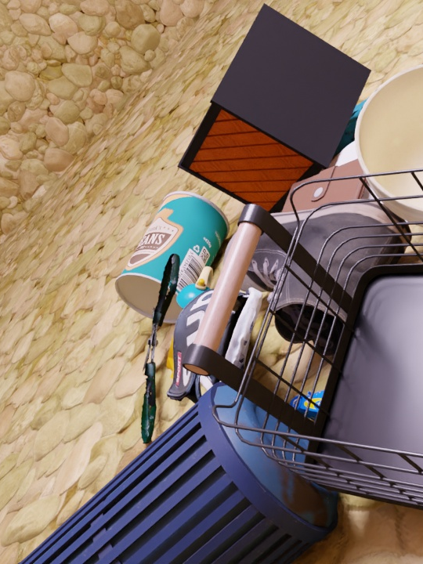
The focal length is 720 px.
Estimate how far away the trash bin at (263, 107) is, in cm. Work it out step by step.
Edge pixels: (323, 39), (236, 199)
True size parallel to the image plane ≈ 21.4 cm
Size in pixels = √((323 − 236)² + (199 − 39)²) = 182 px
Distance = focal length × true size ÷ size in pixels = 720 × 21.4 ÷ 182 = 84.7 cm
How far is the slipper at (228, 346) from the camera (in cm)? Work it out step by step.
Edge pixels: (213, 289), (180, 400)
True size parallel to the image plane ≈ 10.4 cm
Size in pixels = √((213 − 180)² + (400 − 289)²) = 116 px
Distance = focal length × true size ÷ size in pixels = 720 × 10.4 ÷ 116 = 64.6 cm
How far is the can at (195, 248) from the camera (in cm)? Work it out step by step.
Edge pixels: (206, 198), (139, 313)
True size parallel to the image plane ≈ 17.5 cm
Size in pixels = √((206 − 139)² + (313 − 198)²) = 133 px
Distance = focal length × true size ÷ size in pixels = 720 × 17.5 ÷ 133 = 94.7 cm
